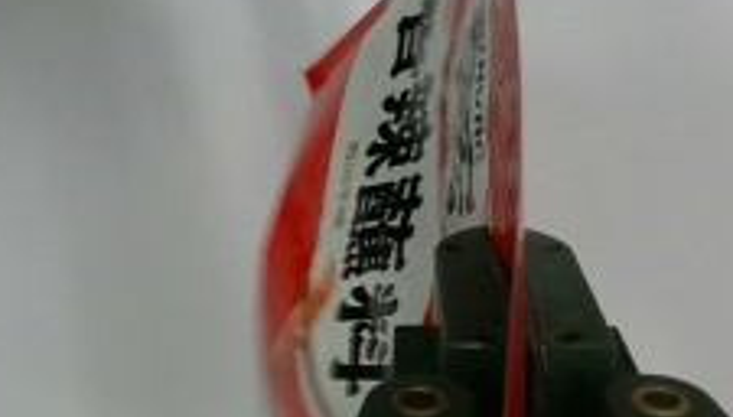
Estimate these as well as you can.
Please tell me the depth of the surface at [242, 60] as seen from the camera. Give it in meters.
0.296 metres
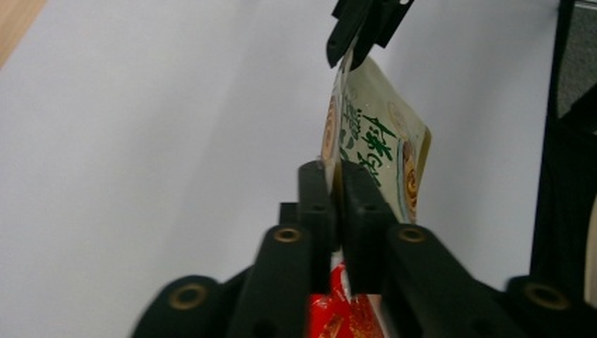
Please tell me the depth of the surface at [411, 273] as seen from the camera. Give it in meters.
0.060 metres
